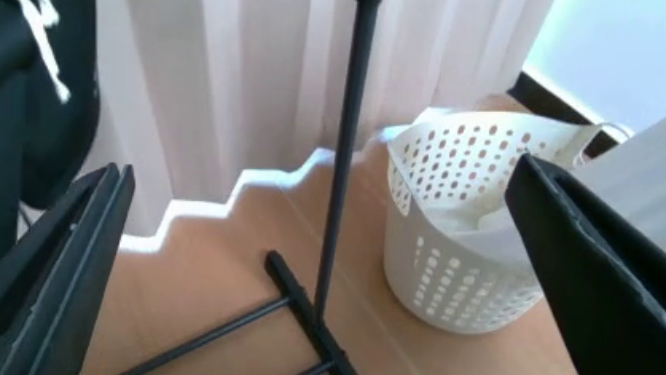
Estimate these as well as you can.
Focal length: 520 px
which is nearer, the spot at pixel [494, 125] or the spot at pixel [617, 126]
Reply in plain English.
=> Pretty sure it's the spot at pixel [494, 125].
which is nearer, the spot at pixel [370, 345] or the spot at pixel [650, 88]
Reply in plain English.
=> Pretty sure it's the spot at pixel [370, 345].
which is nearer, the spot at pixel [156, 173] or the spot at pixel [321, 288]
Reply in plain English.
=> Pretty sure it's the spot at pixel [321, 288].
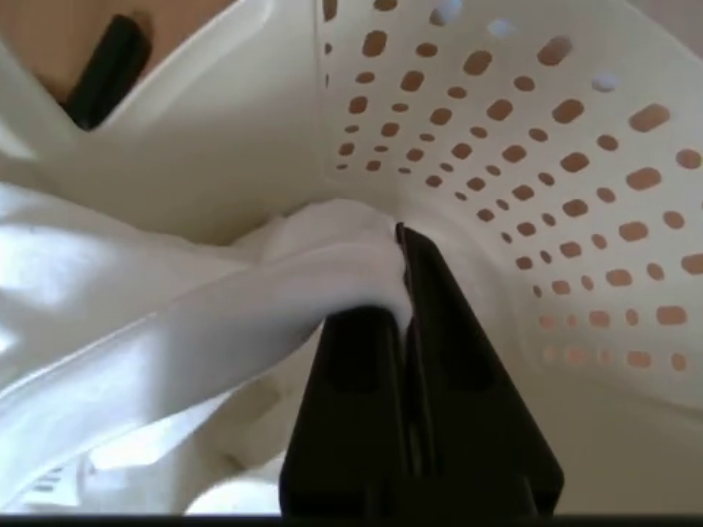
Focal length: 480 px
which is nearer, the spot at pixel [410, 97] or the spot at pixel [252, 66]
Reply in plain English.
=> Pretty sure it's the spot at pixel [252, 66].
which is nearer, the spot at pixel [558, 202] or the spot at pixel [295, 85]
Reply in plain English.
=> Pretty sure it's the spot at pixel [295, 85].
which is nearer, the spot at pixel [175, 82] or the spot at pixel [264, 114]
Reply in plain English.
=> Pretty sure it's the spot at pixel [175, 82].
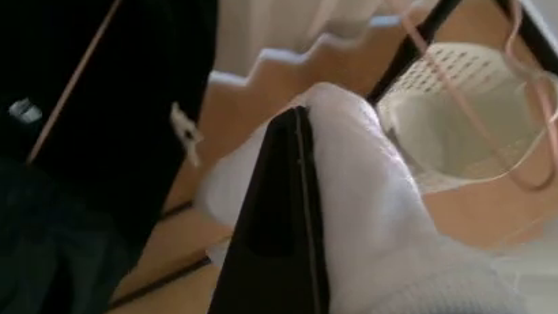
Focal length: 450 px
which is nearer, the spot at pixel [407, 113] or the spot at pixel [447, 63]
Reply in plain English.
=> Pretty sure it's the spot at pixel [447, 63].
which is nearer, the spot at pixel [151, 275] or the spot at pixel [264, 80]
Reply in plain English.
=> Pretty sure it's the spot at pixel [151, 275].
which is nearer, the spot at pixel [419, 108] or the spot at pixel [199, 252]
Reply in plain English.
=> Pretty sure it's the spot at pixel [199, 252].
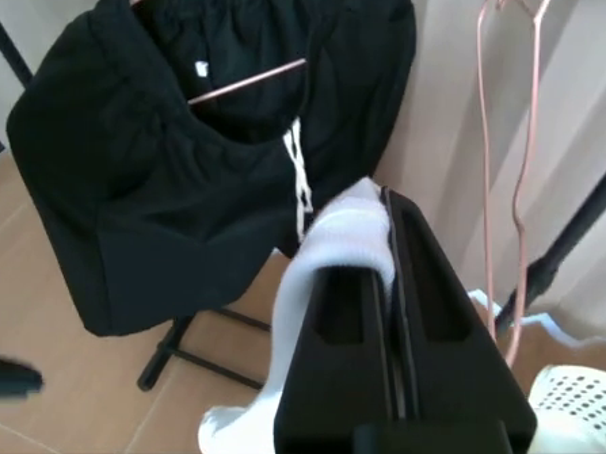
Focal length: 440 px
which is nearer, the spot at pixel [63, 6] or the spot at pixel [248, 312]
Reply in plain English.
=> Pretty sure it's the spot at pixel [63, 6].
which is nearer, the spot at pixel [2, 263] or the spot at pixel [244, 260]
Reply in plain English.
=> Pretty sure it's the spot at pixel [244, 260].
which is nearer, the spot at pixel [129, 393] or the spot at pixel [73, 187]
Reply in plain English.
=> Pretty sure it's the spot at pixel [73, 187].
